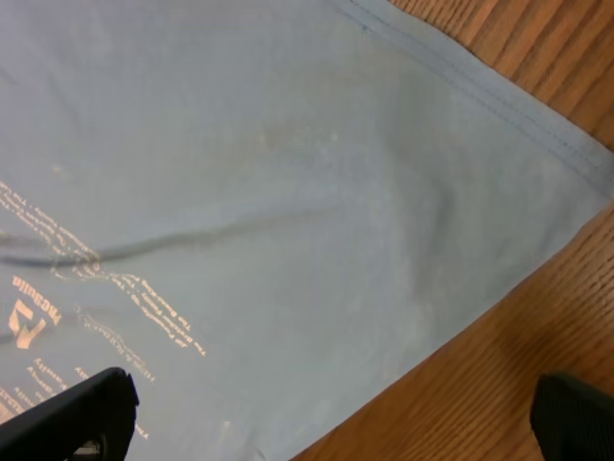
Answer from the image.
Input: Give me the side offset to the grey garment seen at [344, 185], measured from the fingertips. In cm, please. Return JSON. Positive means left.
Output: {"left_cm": -0.5}
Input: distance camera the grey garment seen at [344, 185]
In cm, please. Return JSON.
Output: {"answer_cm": 23.7}
